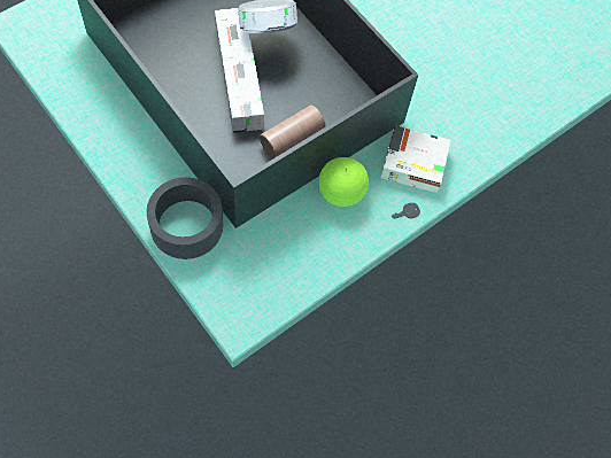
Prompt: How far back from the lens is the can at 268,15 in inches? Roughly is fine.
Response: 45 in

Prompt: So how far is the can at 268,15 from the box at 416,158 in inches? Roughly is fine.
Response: 11 in

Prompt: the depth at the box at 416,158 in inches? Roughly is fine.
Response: 46 in

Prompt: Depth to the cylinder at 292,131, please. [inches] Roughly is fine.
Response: 45 in

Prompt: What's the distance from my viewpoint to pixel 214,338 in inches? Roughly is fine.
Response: 42 in

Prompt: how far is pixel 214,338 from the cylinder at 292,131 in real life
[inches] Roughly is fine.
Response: 12 in

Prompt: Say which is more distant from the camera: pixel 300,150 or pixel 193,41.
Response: pixel 193,41

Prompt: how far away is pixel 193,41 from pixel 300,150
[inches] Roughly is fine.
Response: 12 in

